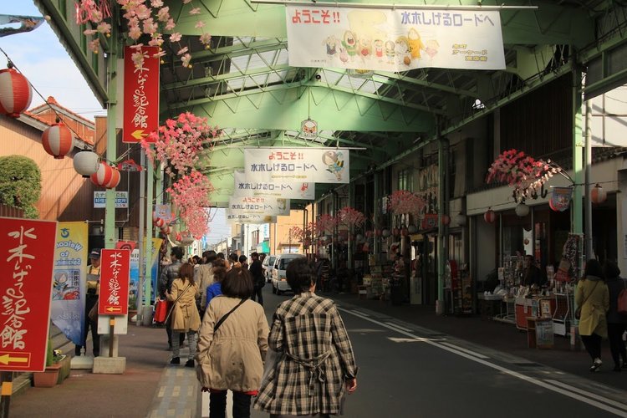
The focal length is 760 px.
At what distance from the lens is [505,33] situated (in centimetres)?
1540

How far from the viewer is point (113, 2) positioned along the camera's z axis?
1248 cm

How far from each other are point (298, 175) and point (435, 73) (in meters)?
5.15

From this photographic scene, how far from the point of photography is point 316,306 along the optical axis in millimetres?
5461

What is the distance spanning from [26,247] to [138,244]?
15.6m

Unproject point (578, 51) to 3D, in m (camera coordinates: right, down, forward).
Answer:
(5.38, -3.20, 15.47)

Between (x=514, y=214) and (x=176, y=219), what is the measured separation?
14572mm

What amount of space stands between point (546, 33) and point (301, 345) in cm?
1215

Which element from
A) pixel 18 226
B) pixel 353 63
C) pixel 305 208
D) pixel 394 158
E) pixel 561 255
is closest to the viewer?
pixel 18 226

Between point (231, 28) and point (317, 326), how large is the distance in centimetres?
1088

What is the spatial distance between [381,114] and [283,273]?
47.0 feet

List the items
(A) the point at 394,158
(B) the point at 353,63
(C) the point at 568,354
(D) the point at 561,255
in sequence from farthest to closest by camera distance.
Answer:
1. (A) the point at 394,158
2. (D) the point at 561,255
3. (C) the point at 568,354
4. (B) the point at 353,63

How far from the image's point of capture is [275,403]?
523cm

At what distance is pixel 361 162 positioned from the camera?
38844 mm

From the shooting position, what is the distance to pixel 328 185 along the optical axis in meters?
46.1

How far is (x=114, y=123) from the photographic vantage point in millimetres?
12398

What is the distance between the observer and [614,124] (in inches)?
615

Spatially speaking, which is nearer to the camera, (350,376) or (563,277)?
(350,376)

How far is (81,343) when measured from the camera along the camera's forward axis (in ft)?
38.3

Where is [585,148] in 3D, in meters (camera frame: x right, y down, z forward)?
(5.51, -1.23, 15.41)

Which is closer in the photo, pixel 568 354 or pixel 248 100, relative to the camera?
pixel 568 354

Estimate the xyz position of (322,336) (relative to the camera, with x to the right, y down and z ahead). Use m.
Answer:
(0.06, 0.90, 5.36)

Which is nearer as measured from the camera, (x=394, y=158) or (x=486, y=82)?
(x=486, y=82)
